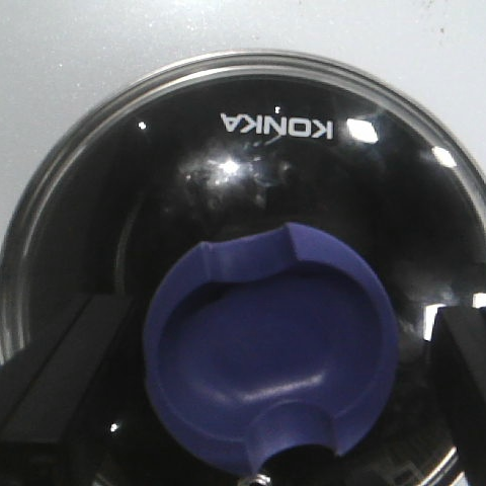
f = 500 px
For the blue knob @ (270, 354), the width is 6 centimeters.
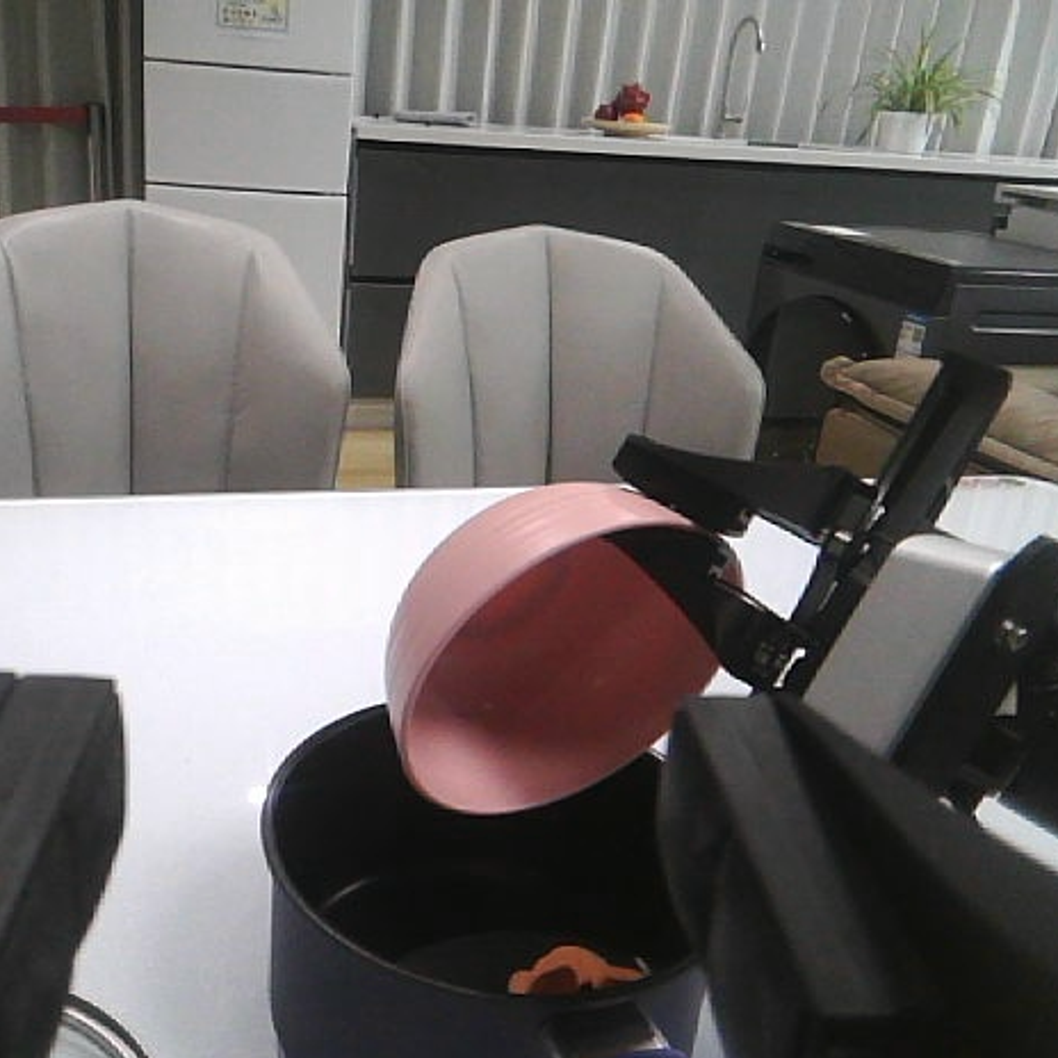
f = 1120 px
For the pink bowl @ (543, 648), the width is 12 centimeters.
